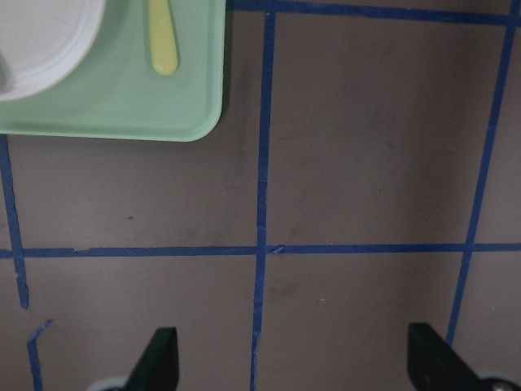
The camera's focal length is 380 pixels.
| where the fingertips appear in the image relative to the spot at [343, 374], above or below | above |
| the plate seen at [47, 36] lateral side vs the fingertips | left |
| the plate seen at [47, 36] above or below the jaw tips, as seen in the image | above |
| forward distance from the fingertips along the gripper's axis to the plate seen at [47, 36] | 7.0 inches |
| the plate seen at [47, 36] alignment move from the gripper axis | 7.7 inches to the left, 7.0 inches up |
